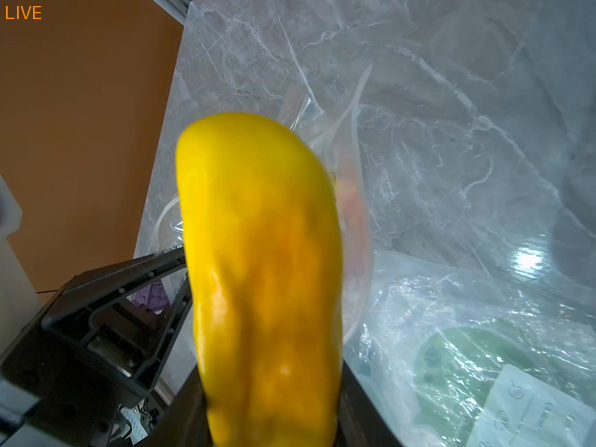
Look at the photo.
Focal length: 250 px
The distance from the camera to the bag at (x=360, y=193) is 31 cm.
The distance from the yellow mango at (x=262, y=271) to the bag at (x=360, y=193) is 26 cm.
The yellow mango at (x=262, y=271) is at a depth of 6 cm.
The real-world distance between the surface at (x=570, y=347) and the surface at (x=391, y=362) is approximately 14 cm.
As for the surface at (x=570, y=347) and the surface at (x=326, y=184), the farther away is the surface at (x=570, y=347).
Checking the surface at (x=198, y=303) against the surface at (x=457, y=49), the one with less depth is the surface at (x=198, y=303).
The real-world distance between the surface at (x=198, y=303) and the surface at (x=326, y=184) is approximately 5 cm.
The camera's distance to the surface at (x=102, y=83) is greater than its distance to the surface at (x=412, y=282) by 17 cm.
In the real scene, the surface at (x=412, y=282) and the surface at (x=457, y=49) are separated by 23 cm, point to point.
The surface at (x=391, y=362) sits 28 cm from the camera.
